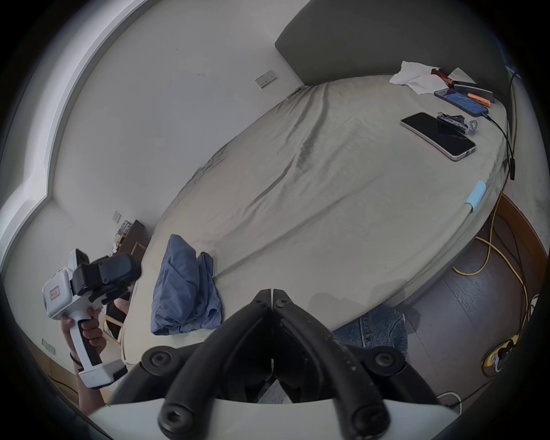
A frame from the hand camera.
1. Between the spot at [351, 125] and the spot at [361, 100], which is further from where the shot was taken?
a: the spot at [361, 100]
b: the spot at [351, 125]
a
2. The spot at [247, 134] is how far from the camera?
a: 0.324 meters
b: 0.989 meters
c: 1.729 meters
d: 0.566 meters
b
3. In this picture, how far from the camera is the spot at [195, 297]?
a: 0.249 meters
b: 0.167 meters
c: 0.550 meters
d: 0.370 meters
a
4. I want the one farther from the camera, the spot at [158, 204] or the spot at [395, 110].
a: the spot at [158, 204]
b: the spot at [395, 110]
a
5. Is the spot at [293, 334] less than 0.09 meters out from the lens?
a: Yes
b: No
a
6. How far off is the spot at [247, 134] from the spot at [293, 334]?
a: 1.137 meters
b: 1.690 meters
a
